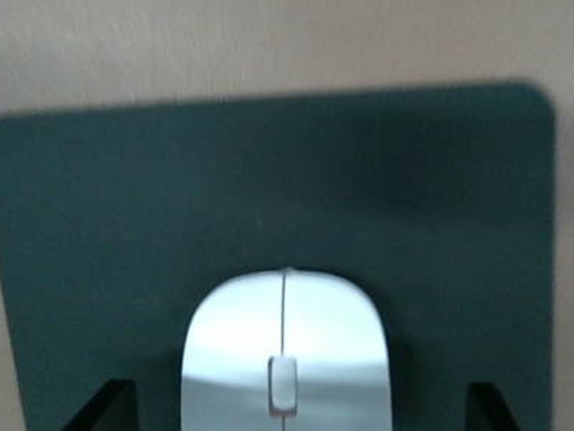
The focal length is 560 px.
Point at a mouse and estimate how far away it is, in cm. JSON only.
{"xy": [285, 366], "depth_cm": 14.6}
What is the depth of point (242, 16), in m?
0.150
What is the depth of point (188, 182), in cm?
15.7
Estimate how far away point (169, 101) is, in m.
0.154
